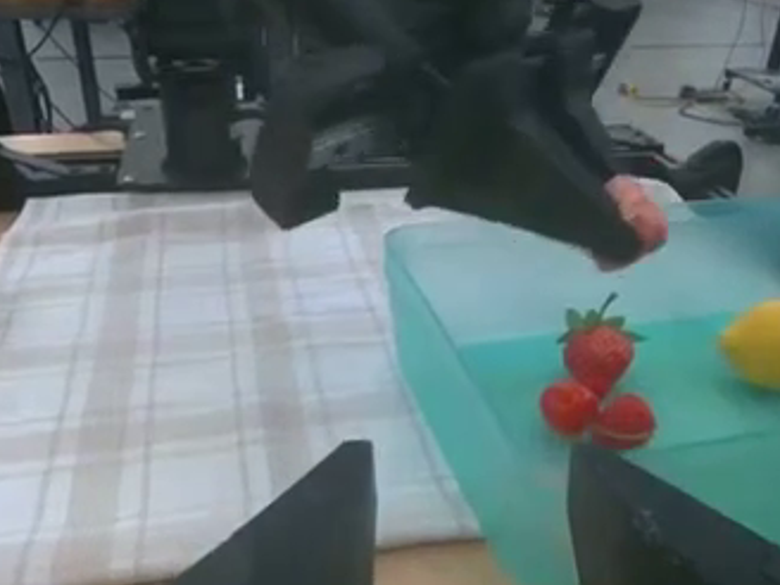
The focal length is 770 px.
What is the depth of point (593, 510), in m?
0.10
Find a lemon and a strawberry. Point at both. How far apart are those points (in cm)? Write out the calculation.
Lemon: at (778, 341), depth ≈ 36.3 cm
Strawberry: at (600, 343), depth ≈ 36.6 cm
Offset in the image plane ≈ 8.4 cm
Depth offset = 36.6 - 36.3 = 0.3 cm
Distance = √(offset in the image plane² + depth offset²) = √(8.4² + 0.3²) = 8.4 cm
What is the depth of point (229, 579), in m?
0.07
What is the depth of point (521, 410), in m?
0.37
